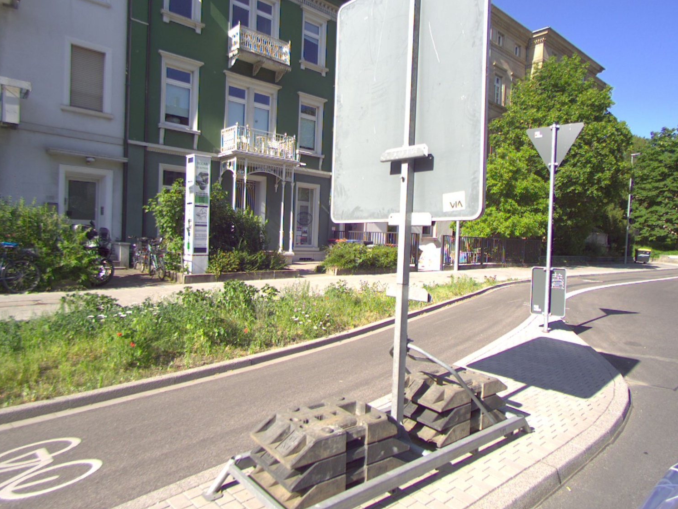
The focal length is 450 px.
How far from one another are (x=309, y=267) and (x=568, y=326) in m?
11.2

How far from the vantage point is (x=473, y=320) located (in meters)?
8.53

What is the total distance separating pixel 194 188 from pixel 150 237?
4.66m

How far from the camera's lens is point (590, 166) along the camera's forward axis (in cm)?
2500

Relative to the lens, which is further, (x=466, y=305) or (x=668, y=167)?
(x=668, y=167)

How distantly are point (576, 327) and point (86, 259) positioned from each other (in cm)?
1033

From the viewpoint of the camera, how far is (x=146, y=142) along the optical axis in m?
15.6

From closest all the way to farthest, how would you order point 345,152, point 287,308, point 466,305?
point 345,152 → point 287,308 → point 466,305

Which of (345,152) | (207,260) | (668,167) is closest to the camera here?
(345,152)

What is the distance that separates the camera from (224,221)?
14.4 m

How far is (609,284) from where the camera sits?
17961 millimetres

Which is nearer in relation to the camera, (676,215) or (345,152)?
(345,152)

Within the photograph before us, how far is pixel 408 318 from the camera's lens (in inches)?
340

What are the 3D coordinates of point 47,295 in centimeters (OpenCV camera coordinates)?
(-602, 82, 911)

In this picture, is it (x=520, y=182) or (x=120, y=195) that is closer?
(x=120, y=195)

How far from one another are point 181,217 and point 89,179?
4409mm

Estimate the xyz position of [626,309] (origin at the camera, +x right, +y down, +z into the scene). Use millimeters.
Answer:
(6628, 1216, 10712)

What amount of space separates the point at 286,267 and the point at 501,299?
6.82 meters

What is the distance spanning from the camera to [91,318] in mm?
5748

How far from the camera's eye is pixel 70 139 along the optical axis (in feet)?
46.5

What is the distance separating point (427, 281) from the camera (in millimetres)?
14897

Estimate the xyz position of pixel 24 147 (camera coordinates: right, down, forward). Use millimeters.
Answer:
(-9619, -3134, 13377)

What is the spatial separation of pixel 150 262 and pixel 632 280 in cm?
2005
